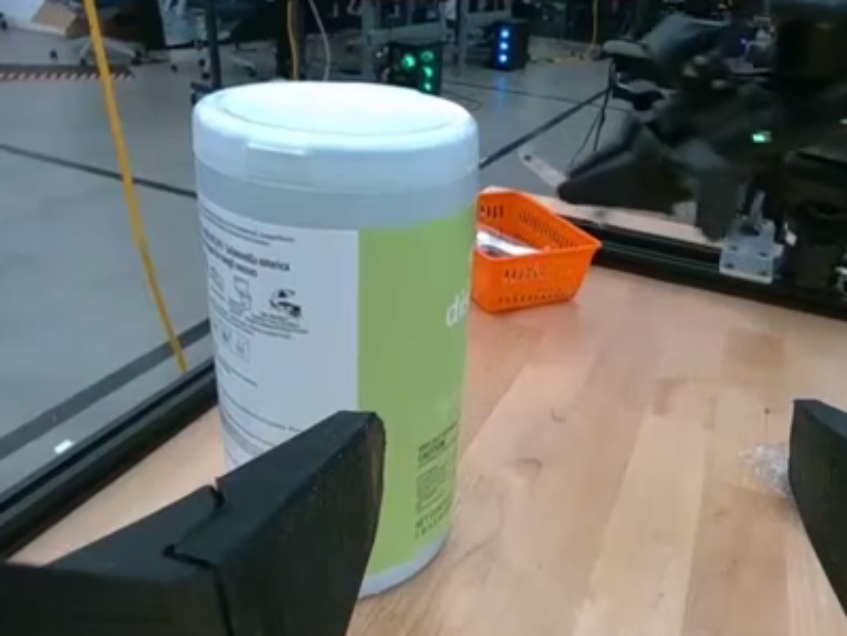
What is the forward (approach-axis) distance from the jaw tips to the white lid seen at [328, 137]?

0.136 m

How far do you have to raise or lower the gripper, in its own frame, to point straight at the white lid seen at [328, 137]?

up: 0.029 m

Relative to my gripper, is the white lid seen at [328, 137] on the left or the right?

left

